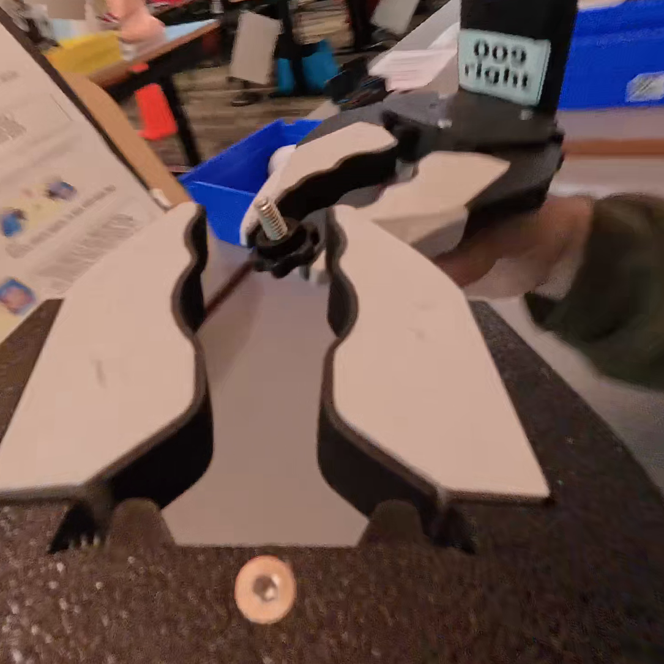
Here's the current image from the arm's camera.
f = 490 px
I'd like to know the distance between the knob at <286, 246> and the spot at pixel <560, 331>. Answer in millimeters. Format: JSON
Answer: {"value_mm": 211}
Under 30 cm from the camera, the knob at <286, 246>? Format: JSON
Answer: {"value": true}
